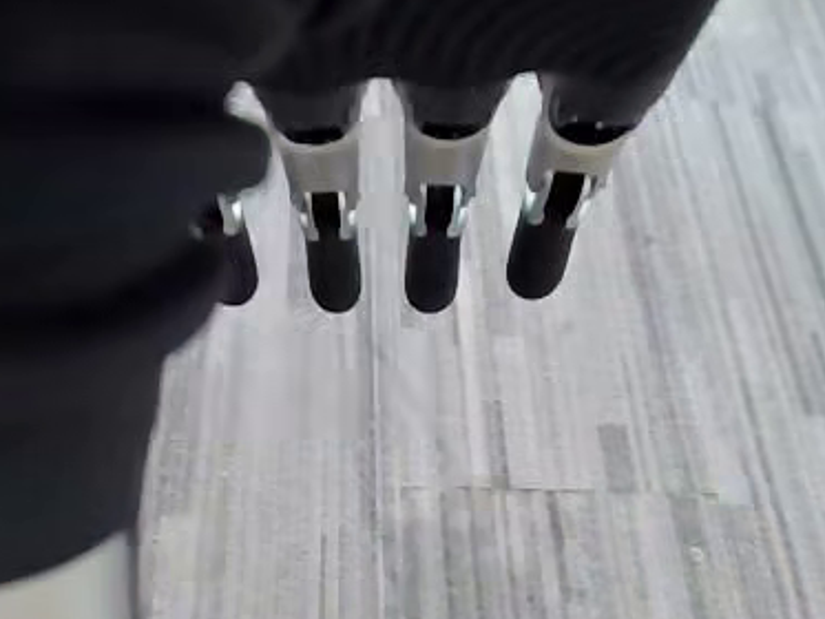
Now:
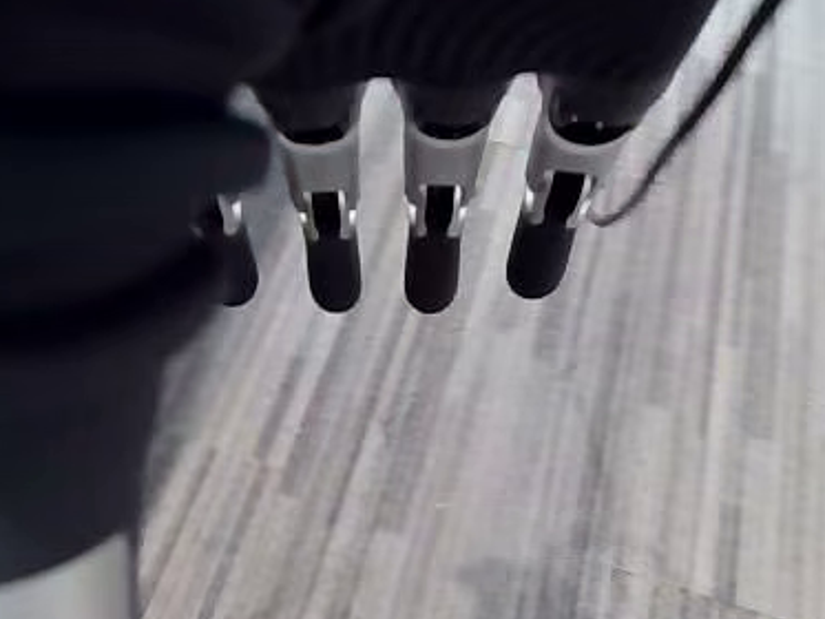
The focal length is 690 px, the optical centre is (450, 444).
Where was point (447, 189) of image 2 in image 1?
on the gripper
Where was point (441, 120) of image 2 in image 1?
on the gripper
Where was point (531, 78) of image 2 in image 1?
on the gripper
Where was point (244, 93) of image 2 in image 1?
on the gripper
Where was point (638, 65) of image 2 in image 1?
on the gripper
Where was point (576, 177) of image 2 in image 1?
on the gripper
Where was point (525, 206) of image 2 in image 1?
on the gripper
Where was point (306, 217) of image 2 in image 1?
on the gripper
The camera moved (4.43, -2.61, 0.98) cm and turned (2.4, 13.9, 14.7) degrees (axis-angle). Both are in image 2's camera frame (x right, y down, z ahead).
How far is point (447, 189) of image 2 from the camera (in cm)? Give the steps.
Same point in image 1: it moves with the camera, so can't triangulate
Depth by eye ≈ 16.2 cm
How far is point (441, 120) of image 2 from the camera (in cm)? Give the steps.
Same point in image 1: it moves with the camera, so can't triangulate
Depth by eye ≈ 12.8 cm
